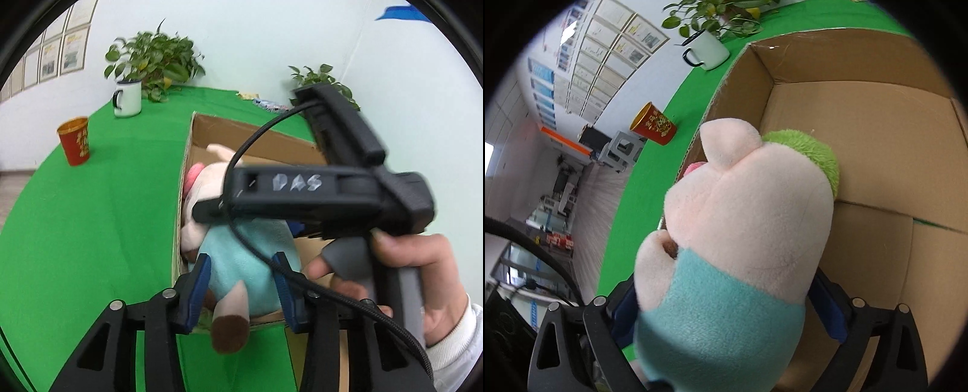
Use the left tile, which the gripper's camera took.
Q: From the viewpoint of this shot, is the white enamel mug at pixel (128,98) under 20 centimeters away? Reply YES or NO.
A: NO.
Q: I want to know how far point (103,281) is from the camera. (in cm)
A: 15.0 centimeters.
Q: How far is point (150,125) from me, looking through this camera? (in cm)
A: 40.3 centimeters.
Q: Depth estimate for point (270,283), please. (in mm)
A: 107 millimeters.
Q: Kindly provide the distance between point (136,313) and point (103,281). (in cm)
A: 14.0 centimeters.
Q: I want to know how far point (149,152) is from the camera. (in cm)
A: 32.4 centimeters.
